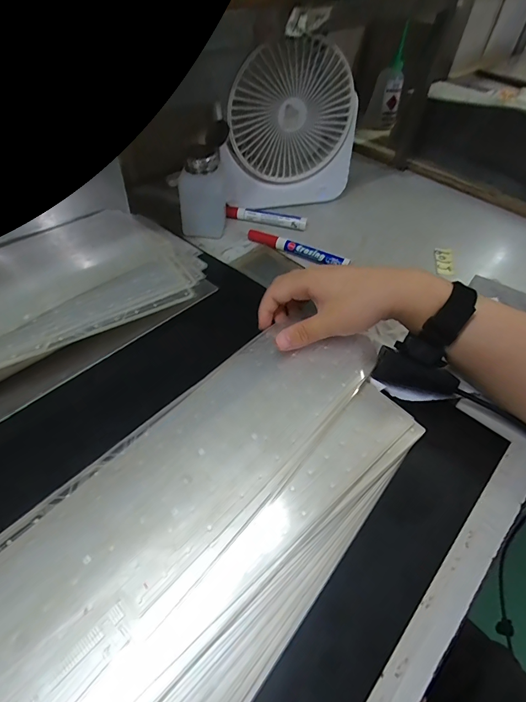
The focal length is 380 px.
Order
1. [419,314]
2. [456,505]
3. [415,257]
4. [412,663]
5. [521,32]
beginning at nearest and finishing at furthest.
[412,663]
[456,505]
[419,314]
[415,257]
[521,32]

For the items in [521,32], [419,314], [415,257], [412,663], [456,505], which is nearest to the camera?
[412,663]

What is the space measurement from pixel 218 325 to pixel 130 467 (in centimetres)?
27.5

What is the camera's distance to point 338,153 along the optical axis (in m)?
0.536

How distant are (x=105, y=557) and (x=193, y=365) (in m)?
0.312

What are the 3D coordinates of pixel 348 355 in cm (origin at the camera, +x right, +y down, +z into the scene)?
(7.7, 0.4, 34.6)

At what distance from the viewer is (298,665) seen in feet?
0.727

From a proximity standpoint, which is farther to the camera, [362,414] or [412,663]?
[362,414]

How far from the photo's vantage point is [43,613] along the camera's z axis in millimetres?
226

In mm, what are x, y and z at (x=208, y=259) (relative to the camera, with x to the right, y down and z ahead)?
(-71, -119, 500)

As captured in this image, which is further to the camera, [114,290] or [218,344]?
[218,344]

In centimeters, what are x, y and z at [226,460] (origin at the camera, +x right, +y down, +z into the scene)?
(-2.8, 8.3, 29.0)

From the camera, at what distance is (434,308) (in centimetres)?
33.1

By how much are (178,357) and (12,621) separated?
33.9 cm

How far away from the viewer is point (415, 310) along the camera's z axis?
0.336m

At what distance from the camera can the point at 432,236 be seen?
55.9cm

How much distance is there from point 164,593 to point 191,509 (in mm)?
50

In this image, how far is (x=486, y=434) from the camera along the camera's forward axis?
0.338 metres

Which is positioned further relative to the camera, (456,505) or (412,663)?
(456,505)

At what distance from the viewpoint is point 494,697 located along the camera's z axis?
1.229ft

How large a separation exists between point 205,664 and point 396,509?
0.545ft

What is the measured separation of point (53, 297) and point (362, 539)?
334 millimetres

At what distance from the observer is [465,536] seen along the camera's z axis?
10.98 inches
